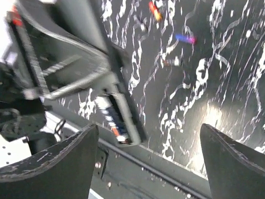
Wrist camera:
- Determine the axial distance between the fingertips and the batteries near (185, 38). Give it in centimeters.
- about 28.3 centimeters
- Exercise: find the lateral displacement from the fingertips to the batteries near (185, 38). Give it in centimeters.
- right 6.6 centimeters
